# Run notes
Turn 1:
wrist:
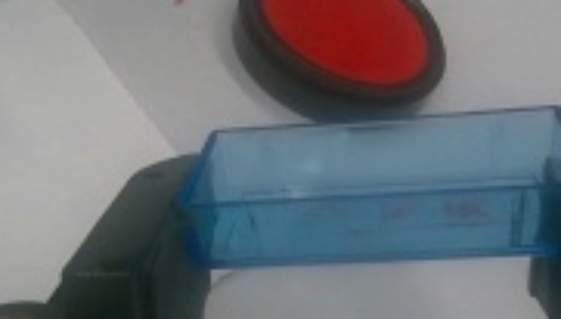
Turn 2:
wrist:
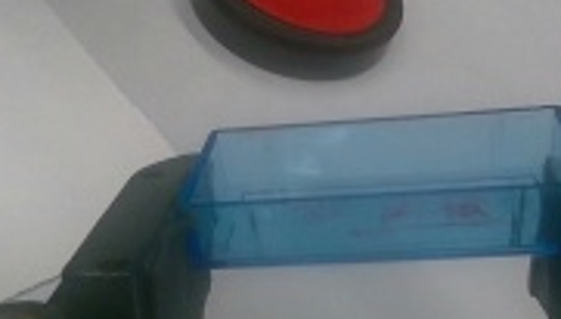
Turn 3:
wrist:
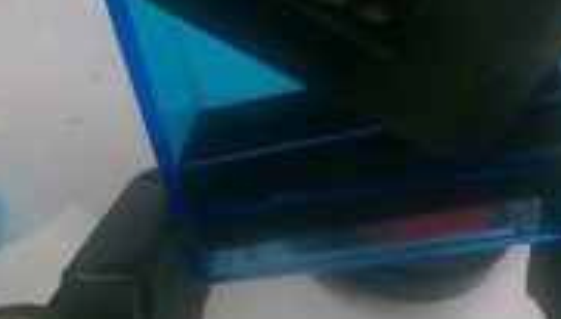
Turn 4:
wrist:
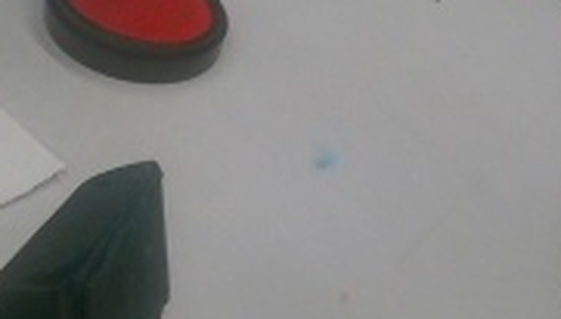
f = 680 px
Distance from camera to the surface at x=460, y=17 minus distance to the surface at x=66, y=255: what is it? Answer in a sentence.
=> The difference in camera distance, the surface at x=460, y=17 minus the surface at x=66, y=255, is 29.0 cm.
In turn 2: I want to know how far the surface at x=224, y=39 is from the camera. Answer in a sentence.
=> The photo places the surface at x=224, y=39 at a depth of 20.3 cm.
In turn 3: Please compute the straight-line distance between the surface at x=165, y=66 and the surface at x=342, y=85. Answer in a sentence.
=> The distance from the surface at x=165, y=66 to the surface at x=342, y=85 is 2.1 cm.
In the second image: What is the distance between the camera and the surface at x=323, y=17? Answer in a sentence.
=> The surface at x=323, y=17 has a depth from the camera of 20.5 cm.
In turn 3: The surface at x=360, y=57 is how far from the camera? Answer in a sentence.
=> Relative to the camera, the surface at x=360, y=57 sits at a depth of 6.4 cm.
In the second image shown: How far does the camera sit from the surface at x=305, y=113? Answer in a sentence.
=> Measured from the camera, the surface at x=305, y=113 is 19.6 cm away.
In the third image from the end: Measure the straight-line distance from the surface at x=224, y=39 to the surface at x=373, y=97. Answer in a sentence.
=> distance from the surface at x=224, y=39 to the surface at x=373, y=97 is roughly 4.8 cm
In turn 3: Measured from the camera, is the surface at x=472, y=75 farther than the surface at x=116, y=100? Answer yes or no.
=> no
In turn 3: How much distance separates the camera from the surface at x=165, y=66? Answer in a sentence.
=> The photo places the surface at x=165, y=66 at a depth of 7.6 cm.
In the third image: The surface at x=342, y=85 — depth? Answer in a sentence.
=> The range from the camera to the surface at x=342, y=85 is 6.6 cm.
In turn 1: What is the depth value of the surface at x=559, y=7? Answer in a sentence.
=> The surface at x=559, y=7 is at a depth of 28.0 cm.
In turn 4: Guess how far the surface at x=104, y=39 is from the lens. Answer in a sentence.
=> The range from the camera to the surface at x=104, y=39 is 24.1 cm.
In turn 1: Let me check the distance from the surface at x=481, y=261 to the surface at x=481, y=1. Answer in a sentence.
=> The real-world distance between the surface at x=481, y=261 and the surface at x=481, y=1 is approximately 12.5 cm.
